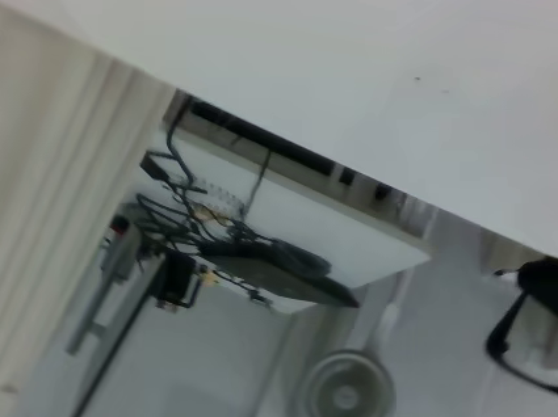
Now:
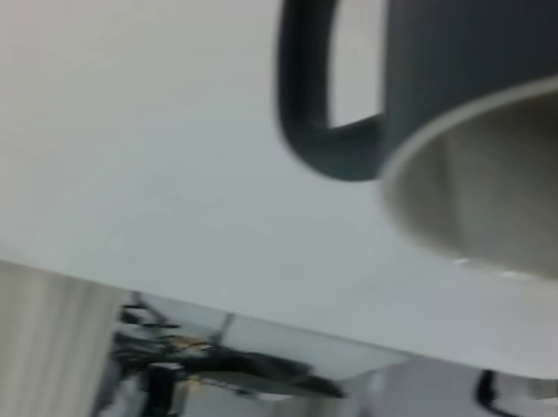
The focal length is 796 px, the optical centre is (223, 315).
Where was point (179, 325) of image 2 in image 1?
[205, 191]
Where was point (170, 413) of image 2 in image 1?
[181, 302]
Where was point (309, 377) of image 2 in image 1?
[324, 277]
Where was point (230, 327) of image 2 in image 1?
[256, 199]
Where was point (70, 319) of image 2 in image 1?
[107, 110]
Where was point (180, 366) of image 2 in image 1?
[199, 250]
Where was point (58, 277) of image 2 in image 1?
[102, 58]
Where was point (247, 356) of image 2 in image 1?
[271, 242]
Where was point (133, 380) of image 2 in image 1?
[152, 260]
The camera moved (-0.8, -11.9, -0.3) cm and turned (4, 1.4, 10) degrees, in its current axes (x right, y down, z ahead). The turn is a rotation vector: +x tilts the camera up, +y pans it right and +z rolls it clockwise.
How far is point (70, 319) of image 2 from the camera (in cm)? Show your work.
In image 1: (107, 110)
Lens distortion: small
Corrected for the turn = (107, 110) rotated by (-4, -1.4, -10) degrees = (60, 192)
Parallax in y = 192 - 319 = -127 px
Pixels from centre = 192 - 315 = -123 px
Depth = (focal length * move down - pixels from centre * move ahead) / parallax = (796 * (-11.9) - (-123) * (-0.3)) / (-127) = (-9472.4 - 36.9) / (-127) = -9509.3 / (-127) = 74.9 cm
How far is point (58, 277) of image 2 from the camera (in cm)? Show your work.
In image 1: (102, 58)
Lens distortion: small
Corrected for the turn = (102, 58) rotated by (-4, -1.4, -10) degrees = (47, 143)
Parallax in y = 143 - 277 = -134 px
Pixels from centre = 143 - 315 = -172 px
Depth = (focal length * move down - pixels from centre * move ahead) / parallax = (796 * (-11.9) - (-172) * (-0.3)) / (-134) = (-9472.4 - 51.6) / (-134) = -9524 / (-134) = 71.1 cm
